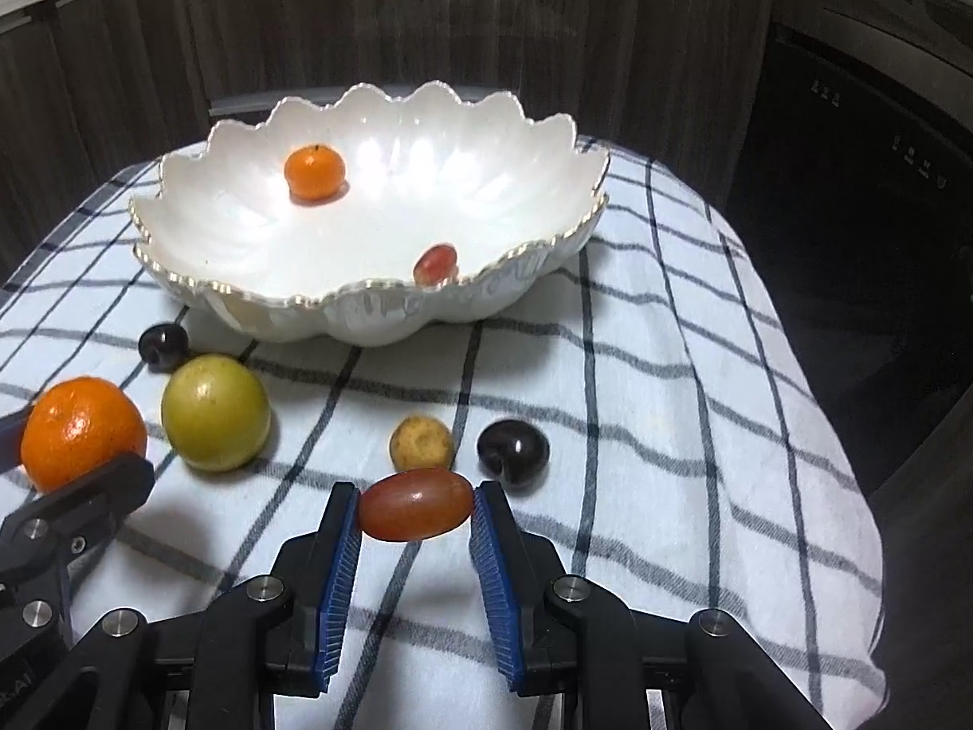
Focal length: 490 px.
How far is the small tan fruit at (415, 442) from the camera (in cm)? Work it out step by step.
Actual size ~ 2.6 cm
Edge pixels: (388, 445), (454, 440)
Size in pixels = sqrt((454 - 388)**2 + (445 - 440)**2) = 66 px
Depth = focal length * actual size / size in pixels = 490 * 2.6 / 66 = 19.3 cm
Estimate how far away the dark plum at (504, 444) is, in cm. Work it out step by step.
Actual size ~ 2.8 cm
Edge pixels: (484, 430), (541, 472)
Size in pixels = sqrt((541 - 484)**2 + (472 - 430)**2) = 71 px
Depth = focal length * actual size / size in pixels = 490 * 2.8 / 71 = 19.3 cm
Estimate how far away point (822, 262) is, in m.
0.455
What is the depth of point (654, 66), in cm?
62.2
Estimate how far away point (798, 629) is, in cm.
12.3
